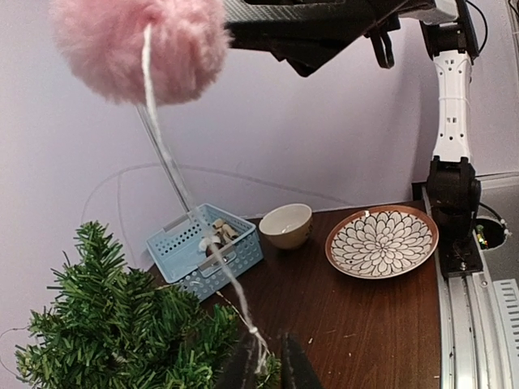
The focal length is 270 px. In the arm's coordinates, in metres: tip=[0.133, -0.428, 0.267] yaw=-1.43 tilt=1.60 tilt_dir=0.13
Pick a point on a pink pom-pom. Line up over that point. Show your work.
Pink pom-pom: pixel (100, 38)
Going straight down, the gripper lands at: (269, 344)
Offset right in the picture ≈ -0.005 m
Offset up in the picture ≈ -0.005 m (measured in the arm's xy plane; from this camera angle, the point appears above the landing spot)
Picture right, in the arm's axes = (cos(yaw), sin(yaw)) = (cos(-1.43), sin(-1.43)) = (0.140, -0.990)
Picture up, in the arm's axes = (-sin(yaw), cos(yaw)) = (0.990, 0.140)
Move = offset right × picture right + offset up × picture up = -0.005 × (0.140, -0.990) + (-0.005) × (0.990, 0.140) = (-0.006, 0.004) m
Goal = tip + move = (0.133, -0.428) + (-0.006, 0.004) = (0.127, -0.424) m
Length of the move = √((-0.006)² + 0.004²) = 0.007 m
Already lined up (within 0.02 m)? 0.007 < 0.02, so yes
